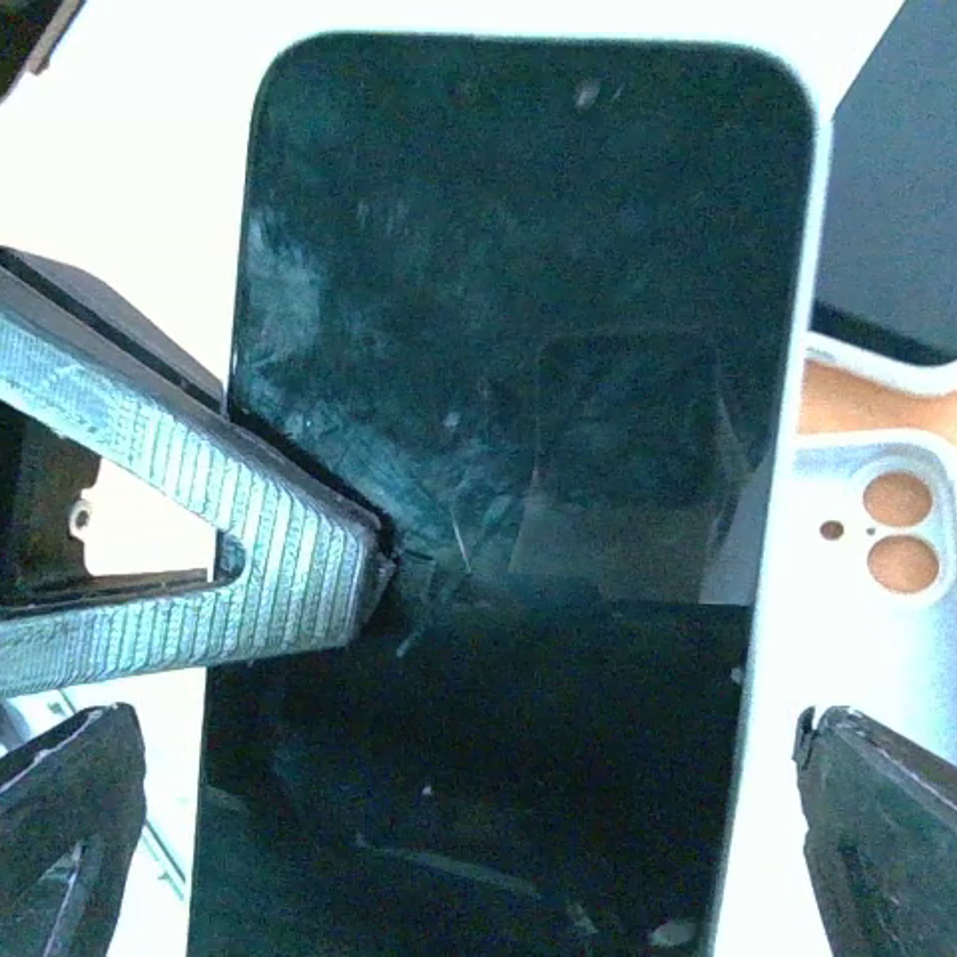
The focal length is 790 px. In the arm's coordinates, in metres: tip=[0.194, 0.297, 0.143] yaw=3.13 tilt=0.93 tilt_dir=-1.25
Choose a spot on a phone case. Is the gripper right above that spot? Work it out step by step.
Phone case: at (842, 638)
Going straight down, the gripper lands at: (471, 751)
Offset right in the image: about 0.047 m
Offset up in the image: about 0.035 m
Image right, in the arm's axes = (cos(yaw), sin(yaw)) = (cos(3.13), sin(3.13)) = (-1.000, 0.012)
Image up, in the arm's axes = (-sin(yaw), cos(yaw)) = (-0.012, -1.000)
Move = offset right * image right + offset up * image up = 0.047 * (-1.000, 0.012) + 0.035 * (-0.012, -1.000) = (-0.047, -0.034) m
New position = tip + move = (0.194, 0.297) + (-0.047, -0.034) = (0.147, 0.263) m
Distance to move = sqrt((-0.047)^2 + (-0.034)^2) = 0.058 m
Lined up (within 0.02 m)? 0.058 >= 0.02, so no
